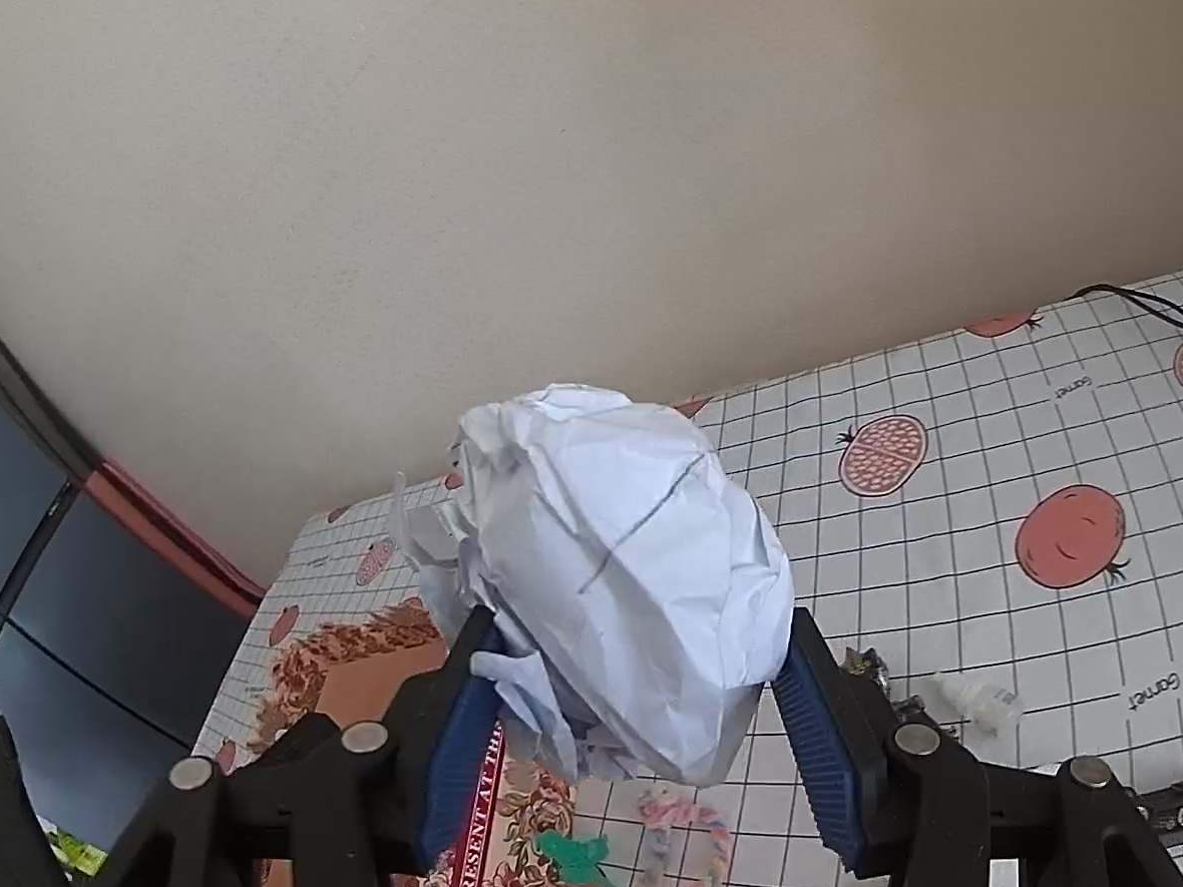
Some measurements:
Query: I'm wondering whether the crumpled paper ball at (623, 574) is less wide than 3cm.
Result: No
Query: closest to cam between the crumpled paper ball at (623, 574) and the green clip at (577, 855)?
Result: Depth-wise, of the crumpled paper ball at (623, 574) and the green clip at (577, 855), the nearer is the crumpled paper ball.
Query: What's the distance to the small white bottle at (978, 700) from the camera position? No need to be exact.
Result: Relative to the camera, the small white bottle at (978, 700) sits at a depth of 24cm.
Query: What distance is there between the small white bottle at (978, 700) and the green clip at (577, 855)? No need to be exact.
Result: In the real scene, the small white bottle at (978, 700) and the green clip at (577, 855) are separated by 22cm, point to point.
